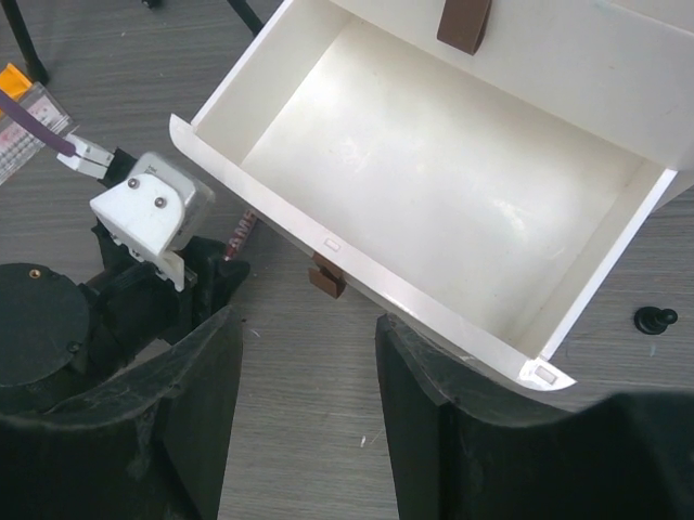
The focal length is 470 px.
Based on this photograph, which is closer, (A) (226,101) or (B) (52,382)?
(B) (52,382)

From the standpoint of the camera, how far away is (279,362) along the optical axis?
387mm

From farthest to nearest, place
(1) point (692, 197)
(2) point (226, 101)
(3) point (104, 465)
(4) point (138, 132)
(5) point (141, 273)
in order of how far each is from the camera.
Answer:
(4) point (138, 132) → (1) point (692, 197) → (2) point (226, 101) → (5) point (141, 273) → (3) point (104, 465)

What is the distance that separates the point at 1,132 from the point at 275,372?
1.305ft

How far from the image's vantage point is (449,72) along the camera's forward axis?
0.331 m

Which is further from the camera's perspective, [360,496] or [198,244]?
[360,496]

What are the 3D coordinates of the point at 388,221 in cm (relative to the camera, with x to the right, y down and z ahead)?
(2.8, -2.6, 31.9)

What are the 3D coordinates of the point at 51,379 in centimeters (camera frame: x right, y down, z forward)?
(-13.0, 5.3, 19.5)

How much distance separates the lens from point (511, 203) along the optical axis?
0.309 m

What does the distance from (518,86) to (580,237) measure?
4.29 inches

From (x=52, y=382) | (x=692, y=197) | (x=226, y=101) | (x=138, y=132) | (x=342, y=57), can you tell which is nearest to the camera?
(x=52, y=382)

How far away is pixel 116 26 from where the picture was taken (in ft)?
1.628

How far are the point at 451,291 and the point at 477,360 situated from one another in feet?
0.239

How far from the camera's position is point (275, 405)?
1.241ft

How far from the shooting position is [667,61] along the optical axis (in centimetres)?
18.9

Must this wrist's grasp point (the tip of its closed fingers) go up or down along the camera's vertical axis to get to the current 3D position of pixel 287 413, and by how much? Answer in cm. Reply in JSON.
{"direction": "down", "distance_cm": 10.4}

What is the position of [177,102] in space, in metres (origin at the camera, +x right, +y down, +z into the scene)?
(-0.171, -0.159, 0.462)

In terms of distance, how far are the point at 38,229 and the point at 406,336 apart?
0.461m

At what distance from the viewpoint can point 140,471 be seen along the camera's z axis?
0.061 metres

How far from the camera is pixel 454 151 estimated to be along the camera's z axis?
321 millimetres

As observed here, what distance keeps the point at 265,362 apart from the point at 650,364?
29.3 cm

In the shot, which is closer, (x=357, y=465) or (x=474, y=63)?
(x=474, y=63)

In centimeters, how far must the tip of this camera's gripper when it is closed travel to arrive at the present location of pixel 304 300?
25.0

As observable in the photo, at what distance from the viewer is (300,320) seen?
15.49 inches

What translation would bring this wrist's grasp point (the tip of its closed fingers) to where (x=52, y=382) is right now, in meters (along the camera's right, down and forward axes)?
(-0.117, 0.034, 0.048)

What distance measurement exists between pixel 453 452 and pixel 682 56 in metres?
0.192

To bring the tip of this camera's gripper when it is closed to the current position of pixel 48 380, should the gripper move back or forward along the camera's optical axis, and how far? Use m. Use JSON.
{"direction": "forward", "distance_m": 0.046}
